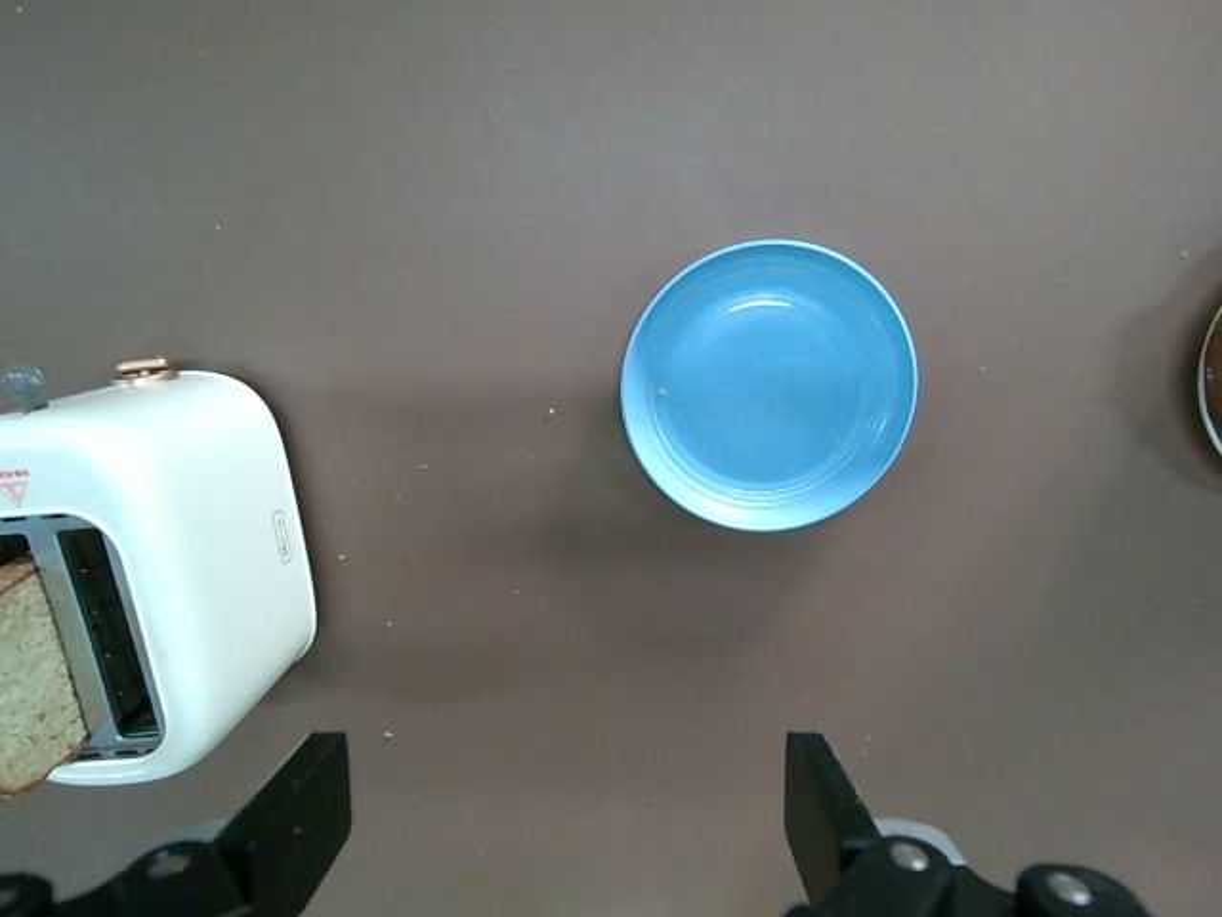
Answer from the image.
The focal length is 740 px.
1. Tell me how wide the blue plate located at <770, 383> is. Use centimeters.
19.8
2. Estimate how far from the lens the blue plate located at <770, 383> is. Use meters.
0.514
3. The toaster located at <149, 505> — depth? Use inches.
15.4
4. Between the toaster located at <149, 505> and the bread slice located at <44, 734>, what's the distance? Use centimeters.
13.7
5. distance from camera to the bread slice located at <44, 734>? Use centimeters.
39.5
